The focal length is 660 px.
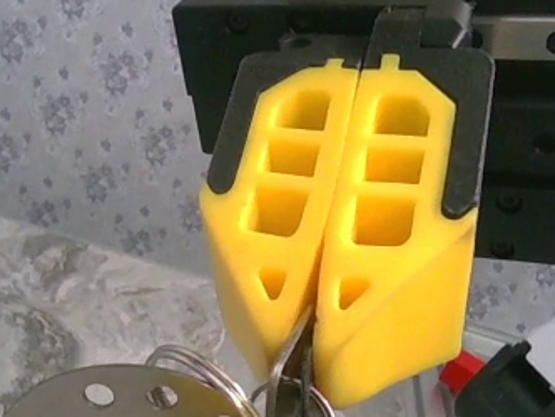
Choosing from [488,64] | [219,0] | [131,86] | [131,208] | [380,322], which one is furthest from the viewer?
[131,208]

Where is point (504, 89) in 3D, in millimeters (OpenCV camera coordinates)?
(55, -29, 160)

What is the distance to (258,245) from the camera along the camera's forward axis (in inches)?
4.57

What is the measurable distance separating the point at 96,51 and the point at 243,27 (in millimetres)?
584

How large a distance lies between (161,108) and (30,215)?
0.699 ft

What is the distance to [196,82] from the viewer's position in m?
0.170

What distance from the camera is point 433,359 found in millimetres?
120

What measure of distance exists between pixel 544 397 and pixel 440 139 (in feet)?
1.140

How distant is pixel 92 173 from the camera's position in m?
0.753

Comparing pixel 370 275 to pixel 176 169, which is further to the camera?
pixel 176 169

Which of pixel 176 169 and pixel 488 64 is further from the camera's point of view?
pixel 176 169

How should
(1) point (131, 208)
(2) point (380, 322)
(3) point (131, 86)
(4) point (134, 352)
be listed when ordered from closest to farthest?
1. (2) point (380, 322)
2. (4) point (134, 352)
3. (3) point (131, 86)
4. (1) point (131, 208)

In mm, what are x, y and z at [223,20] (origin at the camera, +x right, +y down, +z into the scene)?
(-13, -44, 159)

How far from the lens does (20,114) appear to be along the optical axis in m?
0.736

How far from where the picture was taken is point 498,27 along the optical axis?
0.499ft

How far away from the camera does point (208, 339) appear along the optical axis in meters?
0.603

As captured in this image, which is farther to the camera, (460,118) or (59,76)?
(59,76)

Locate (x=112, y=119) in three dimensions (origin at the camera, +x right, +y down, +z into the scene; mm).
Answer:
(-181, -97, 728)

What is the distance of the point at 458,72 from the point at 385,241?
0.037m

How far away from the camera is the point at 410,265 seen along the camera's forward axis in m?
0.109

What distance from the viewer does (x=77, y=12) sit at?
2.255 feet

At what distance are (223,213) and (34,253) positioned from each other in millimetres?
574

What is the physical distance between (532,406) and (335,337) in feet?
1.163
